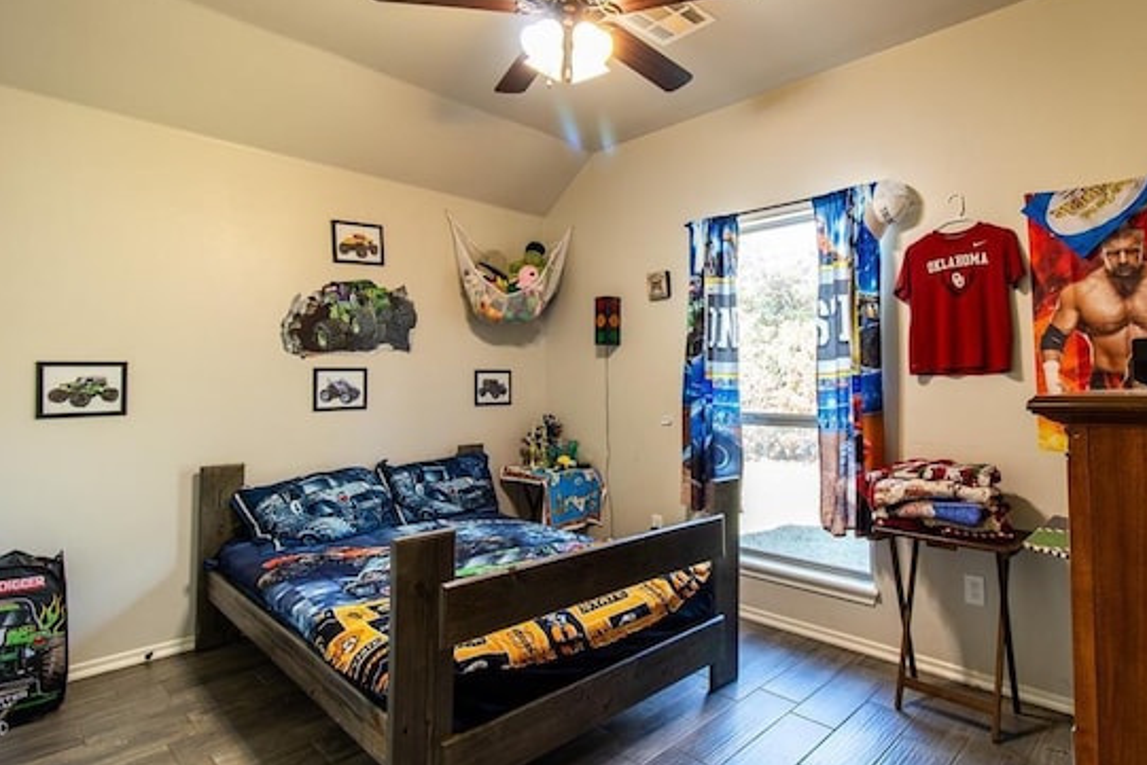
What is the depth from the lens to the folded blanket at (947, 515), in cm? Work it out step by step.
Edge pixels: (897, 507), (988, 517)
Actual size across the line of sight ≈ 35.2 cm
Size in pixels = √((988 - 897)² + (517 - 507)²) = 92 px
Focal length ≈ 600 px
Depth = focal length · actual size / size in pixels = 600 · 35.2 / 92 = 229.6 cm
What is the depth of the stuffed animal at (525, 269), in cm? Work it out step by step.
Edge pixels: (542, 243), (510, 290)
Actual size across the line of sight ≈ 39.4 cm
Size in pixels = √((542 - 510)² + (290 - 243)²) = 57 px
Depth = focal length · actual size / size in pixels = 600 · 39.4 / 57 = 414.7 cm
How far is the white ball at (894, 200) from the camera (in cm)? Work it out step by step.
Edge pixels: (871, 200), (918, 200)
Actual size across the line of sight ≈ 21.3 cm
Size in pixels = 918 - 871 = 47 px
Depth = focal length · actual size / size in pixels = 600 · 21.3 / 47 = 271.9 cm
